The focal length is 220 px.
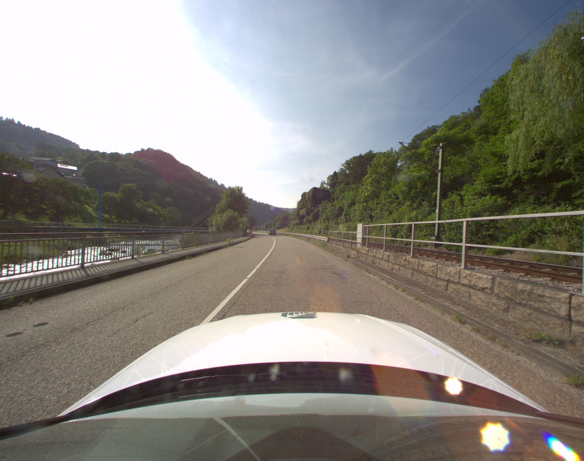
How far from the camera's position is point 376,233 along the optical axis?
84.9 ft

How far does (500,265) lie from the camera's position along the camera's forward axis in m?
7.98

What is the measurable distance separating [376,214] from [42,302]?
3343 centimetres

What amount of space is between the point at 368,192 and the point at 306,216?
3686 cm

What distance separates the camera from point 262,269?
28.4 feet

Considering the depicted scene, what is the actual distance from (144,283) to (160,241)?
656 cm

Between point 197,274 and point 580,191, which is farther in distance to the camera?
point 580,191

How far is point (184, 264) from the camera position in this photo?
995 centimetres

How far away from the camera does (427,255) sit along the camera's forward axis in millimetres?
10660

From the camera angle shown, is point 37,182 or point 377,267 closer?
point 377,267

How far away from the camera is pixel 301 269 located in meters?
8.48

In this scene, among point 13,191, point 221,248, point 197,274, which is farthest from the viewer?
point 13,191

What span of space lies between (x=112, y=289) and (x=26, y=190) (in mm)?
94745

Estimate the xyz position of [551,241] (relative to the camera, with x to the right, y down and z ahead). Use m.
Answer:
(10.55, 0.51, 9.03)

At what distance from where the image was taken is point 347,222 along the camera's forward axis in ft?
125

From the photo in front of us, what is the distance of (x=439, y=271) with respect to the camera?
16.9 ft

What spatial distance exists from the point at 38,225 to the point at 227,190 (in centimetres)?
4793

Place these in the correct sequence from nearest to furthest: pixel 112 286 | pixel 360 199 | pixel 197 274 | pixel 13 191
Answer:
pixel 112 286
pixel 197 274
pixel 360 199
pixel 13 191

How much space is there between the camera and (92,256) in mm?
8040

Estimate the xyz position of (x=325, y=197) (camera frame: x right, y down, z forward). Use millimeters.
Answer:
(10374, -10982, 76991)

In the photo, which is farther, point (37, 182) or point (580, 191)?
point (37, 182)

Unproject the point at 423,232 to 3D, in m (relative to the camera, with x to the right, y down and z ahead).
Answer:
(10.30, 0.25, 17.75)

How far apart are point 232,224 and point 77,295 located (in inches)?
1702
